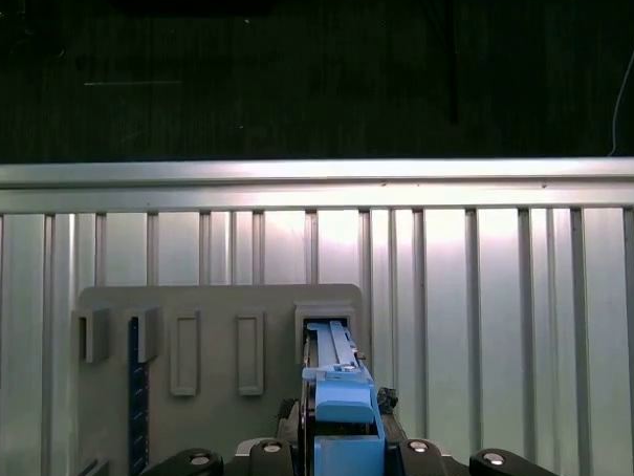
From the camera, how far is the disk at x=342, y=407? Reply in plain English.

Along the camera's viewing axis, the disk at x=342, y=407 is 0.123 metres out.

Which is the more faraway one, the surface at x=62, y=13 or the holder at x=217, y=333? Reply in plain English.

Of the surface at x=62, y=13 and the holder at x=217, y=333, the camera is farther from the surface at x=62, y=13.

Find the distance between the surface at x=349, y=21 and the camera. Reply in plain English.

Along the camera's viewing axis, the surface at x=349, y=21 is 1.134 metres out.

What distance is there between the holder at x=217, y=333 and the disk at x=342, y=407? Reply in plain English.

Straight-line distance, the holder at x=217, y=333 to the disk at x=342, y=407: 0.188 metres.

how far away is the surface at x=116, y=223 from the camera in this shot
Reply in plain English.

The depth of the surface at x=116, y=223 is 0.307 metres.

